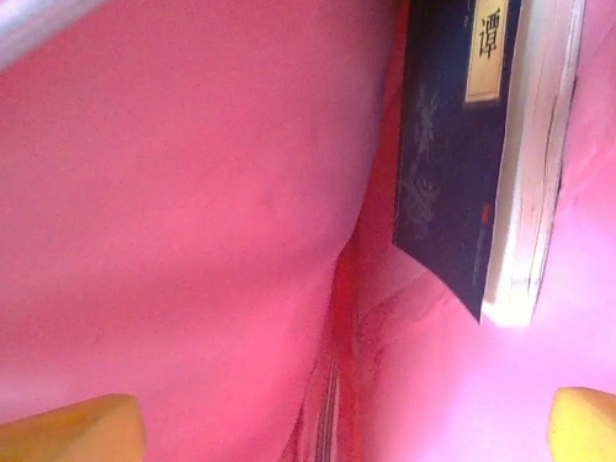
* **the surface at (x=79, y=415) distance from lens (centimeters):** 8.2
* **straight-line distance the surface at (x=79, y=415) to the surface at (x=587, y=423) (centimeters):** 8.4
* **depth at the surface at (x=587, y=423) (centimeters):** 7.7
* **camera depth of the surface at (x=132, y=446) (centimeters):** 9.3
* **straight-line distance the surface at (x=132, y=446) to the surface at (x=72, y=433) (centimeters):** 1.9
